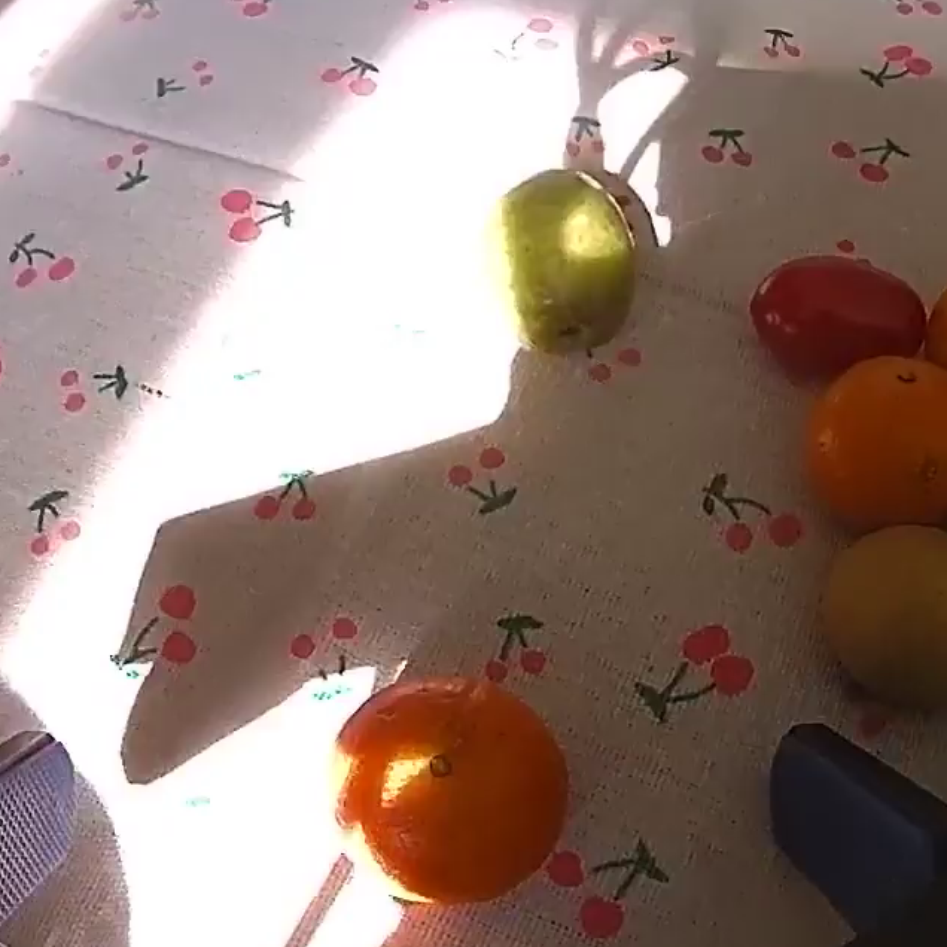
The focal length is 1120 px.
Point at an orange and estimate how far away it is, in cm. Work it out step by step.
Location: (444, 770)
Endpoints: (334, 789), (568, 789)
Apparent size = 568 - 334 = 234 px
Physical size ≈ 3.1 cm
Distance = focal length × physical size / apparent size = 1120 × 3.1 / 234 = 14.8 cm
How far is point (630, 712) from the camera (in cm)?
16.8
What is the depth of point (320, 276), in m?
0.22
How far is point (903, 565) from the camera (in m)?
0.15
